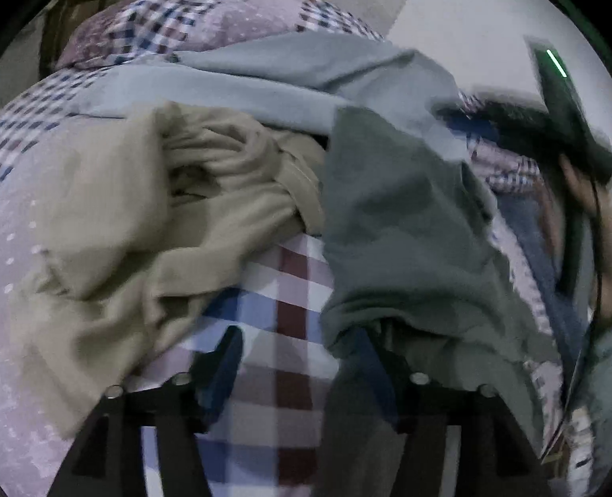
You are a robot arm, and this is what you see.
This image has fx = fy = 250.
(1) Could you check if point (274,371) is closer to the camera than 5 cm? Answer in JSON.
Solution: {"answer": false}
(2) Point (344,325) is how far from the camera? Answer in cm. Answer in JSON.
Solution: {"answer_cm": 14.6}
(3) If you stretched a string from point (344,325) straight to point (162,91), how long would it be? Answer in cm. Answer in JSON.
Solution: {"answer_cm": 31.9}
